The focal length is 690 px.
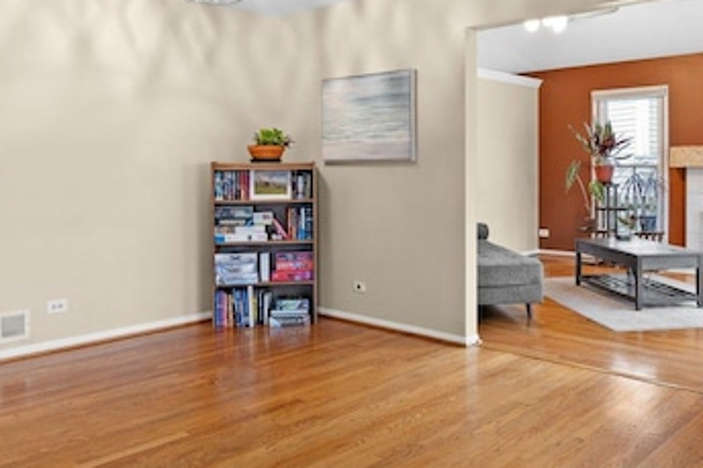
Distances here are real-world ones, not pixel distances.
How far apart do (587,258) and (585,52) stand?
2612 millimetres

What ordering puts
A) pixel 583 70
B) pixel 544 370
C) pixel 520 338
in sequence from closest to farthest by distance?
pixel 544 370
pixel 520 338
pixel 583 70

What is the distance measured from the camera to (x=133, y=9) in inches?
204

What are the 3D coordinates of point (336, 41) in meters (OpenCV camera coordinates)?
(-0.12, -1.55, 5.53)

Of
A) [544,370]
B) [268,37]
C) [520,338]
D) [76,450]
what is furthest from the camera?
[268,37]

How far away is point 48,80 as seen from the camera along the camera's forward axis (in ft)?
15.7

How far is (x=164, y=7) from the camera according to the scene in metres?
5.35

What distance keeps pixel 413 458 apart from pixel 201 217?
10.6 ft

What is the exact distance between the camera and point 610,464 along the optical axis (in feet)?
9.39

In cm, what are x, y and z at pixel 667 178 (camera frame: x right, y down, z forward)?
(389, -68, 824)

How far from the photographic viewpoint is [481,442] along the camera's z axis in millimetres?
3148

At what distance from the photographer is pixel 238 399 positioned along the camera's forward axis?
3817 millimetres

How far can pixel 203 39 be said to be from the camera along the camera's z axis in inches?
221

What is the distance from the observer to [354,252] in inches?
220

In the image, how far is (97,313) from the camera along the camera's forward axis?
516 cm

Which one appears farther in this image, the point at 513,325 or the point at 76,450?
the point at 513,325

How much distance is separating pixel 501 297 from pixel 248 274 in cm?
200

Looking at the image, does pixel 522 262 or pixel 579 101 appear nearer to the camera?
pixel 522 262

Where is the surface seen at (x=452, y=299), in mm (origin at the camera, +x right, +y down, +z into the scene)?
(723, 457, 4914)

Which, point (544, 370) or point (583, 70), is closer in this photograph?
point (544, 370)

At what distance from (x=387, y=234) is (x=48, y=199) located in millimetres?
2377

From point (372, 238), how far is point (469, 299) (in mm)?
977

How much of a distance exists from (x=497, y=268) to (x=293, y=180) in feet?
5.89
